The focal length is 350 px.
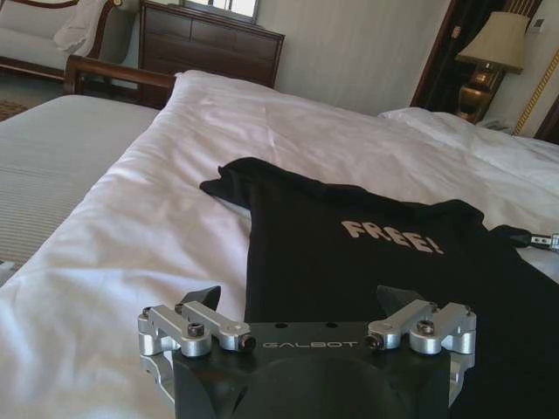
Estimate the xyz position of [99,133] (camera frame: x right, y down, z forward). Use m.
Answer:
(-0.587, -0.260, 1.104)

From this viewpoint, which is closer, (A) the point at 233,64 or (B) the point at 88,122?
(B) the point at 88,122

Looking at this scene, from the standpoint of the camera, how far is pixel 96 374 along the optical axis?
24.4 centimetres

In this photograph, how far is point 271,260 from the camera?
0.40m

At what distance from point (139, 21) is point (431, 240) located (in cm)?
312.7

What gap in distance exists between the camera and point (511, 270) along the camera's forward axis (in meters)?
0.53

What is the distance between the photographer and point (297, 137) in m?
0.94

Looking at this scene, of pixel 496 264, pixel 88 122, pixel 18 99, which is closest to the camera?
pixel 496 264

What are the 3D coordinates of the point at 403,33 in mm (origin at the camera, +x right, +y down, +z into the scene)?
(1206, -1775, 3344)

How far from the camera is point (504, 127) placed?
2.20m

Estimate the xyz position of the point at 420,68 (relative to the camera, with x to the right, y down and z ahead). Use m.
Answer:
(1.438, -1.505, 3.517)

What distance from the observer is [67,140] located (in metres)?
1.01

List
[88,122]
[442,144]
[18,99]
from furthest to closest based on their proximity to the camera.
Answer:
1. [18,99]
2. [442,144]
3. [88,122]

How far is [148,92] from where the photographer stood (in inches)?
113.62

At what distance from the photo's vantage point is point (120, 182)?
0.51 metres

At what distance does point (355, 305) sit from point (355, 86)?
11.618 feet

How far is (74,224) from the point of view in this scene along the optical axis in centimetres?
39.3

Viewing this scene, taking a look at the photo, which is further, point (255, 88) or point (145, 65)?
point (145, 65)

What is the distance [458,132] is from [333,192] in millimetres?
1229

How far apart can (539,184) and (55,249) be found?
120.9cm

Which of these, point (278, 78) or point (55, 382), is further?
point (278, 78)

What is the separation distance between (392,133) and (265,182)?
2.856 ft

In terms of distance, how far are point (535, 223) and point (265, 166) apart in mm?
658
